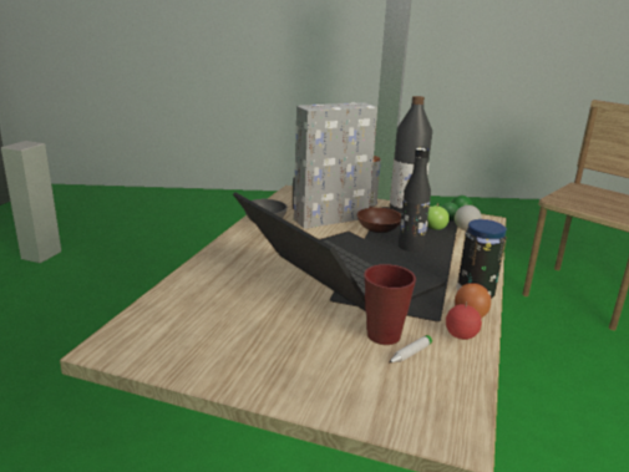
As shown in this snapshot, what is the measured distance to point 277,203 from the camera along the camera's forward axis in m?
1.386

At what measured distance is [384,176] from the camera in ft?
8.791

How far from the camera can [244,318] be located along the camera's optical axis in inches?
38.00

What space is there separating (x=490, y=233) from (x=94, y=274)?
2.041 m

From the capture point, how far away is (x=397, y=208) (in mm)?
1383

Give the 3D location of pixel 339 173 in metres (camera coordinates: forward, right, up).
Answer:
(1.322, 0.061, 0.150)

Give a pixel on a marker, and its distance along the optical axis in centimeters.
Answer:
(411,349), 87.2 centimeters

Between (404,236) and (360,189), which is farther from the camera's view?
(360,189)

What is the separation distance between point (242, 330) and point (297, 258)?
0.685 feet

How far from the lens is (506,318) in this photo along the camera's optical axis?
2.317 meters

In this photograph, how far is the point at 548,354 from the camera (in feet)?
6.852

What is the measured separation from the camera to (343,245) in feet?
4.012

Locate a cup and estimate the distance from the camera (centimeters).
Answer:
(386, 302), 86.1 centimeters

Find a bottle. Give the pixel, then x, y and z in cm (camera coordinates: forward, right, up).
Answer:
[415,204], at (119.1, 22.0, 6.8)

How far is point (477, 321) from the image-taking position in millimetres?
902

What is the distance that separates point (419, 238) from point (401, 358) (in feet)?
1.390

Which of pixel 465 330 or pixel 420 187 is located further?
pixel 420 187

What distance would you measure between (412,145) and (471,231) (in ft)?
1.212

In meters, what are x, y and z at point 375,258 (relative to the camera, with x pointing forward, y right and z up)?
(1.171, 0.131, -0.048)

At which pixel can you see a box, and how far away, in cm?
(333, 162), 130.2 cm

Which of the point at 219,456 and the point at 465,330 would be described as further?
the point at 219,456
